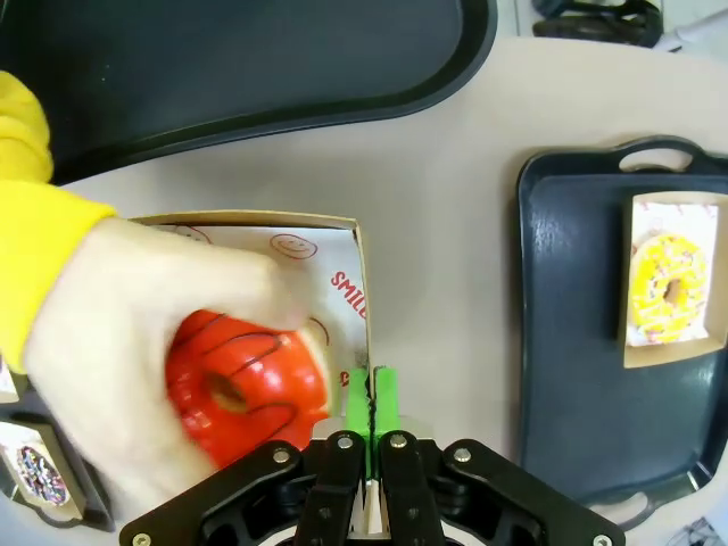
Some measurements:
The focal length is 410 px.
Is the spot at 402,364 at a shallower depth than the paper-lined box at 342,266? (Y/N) N
